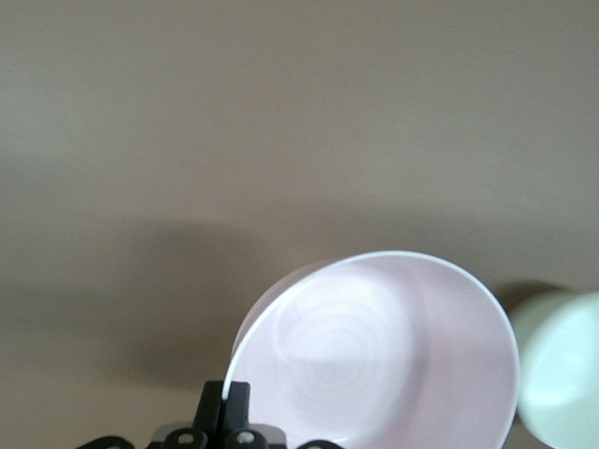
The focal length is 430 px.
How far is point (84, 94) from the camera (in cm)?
26.3
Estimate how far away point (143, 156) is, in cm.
27.4
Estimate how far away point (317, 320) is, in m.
0.189
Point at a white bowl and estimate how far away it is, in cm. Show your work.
Location: (560, 374)
Edge pixels: (554, 292), (554, 448)
Size in pixels = 448 - 292 = 156 px
True size ≈ 10.9 cm
Depth = focal length · true size / size in pixels = 430 · 10.9 / 156 = 30.0 cm
